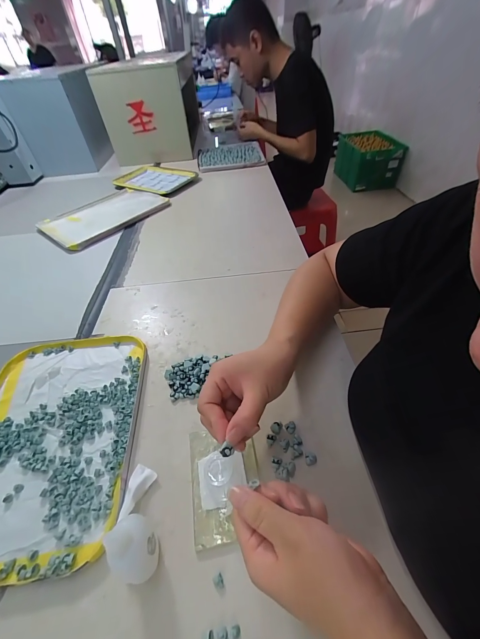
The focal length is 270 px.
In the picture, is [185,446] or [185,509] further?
[185,446]

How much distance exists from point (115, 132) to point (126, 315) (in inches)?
37.23

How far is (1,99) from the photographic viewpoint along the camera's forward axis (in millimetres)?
878

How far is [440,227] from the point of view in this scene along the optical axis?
0.768 ft

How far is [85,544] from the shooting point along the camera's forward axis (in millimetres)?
250

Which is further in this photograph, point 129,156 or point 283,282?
point 129,156

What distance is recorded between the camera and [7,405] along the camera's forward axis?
0.354 m

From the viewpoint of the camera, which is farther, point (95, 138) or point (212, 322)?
point (95, 138)

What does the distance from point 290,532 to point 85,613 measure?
0.649 feet

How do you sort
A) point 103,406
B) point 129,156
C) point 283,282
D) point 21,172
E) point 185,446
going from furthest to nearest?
point 129,156, point 21,172, point 283,282, point 103,406, point 185,446

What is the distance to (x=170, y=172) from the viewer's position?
96.3 cm

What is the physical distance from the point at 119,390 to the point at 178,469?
5.26 inches

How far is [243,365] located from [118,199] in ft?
2.693

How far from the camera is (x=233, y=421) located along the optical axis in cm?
22.9

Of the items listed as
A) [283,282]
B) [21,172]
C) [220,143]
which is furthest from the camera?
[220,143]

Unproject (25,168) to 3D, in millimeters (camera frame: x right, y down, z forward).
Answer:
(-772, -542, 966)

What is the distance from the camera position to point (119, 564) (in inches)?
7.65

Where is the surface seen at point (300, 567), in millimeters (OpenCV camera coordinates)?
(38, 154, 167)

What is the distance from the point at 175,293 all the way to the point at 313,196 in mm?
1176

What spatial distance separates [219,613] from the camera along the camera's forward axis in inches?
8.49

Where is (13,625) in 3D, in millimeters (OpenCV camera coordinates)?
(-185, 251, 220)

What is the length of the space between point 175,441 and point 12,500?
0.567 feet

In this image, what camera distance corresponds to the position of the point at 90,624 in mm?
219
